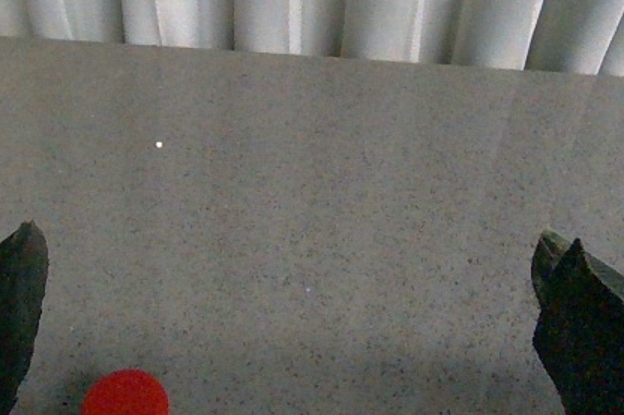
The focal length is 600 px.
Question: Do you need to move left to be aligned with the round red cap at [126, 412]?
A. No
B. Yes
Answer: B. Yes

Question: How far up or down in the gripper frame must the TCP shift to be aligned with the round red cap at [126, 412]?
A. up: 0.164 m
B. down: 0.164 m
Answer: B. down: 0.164 m

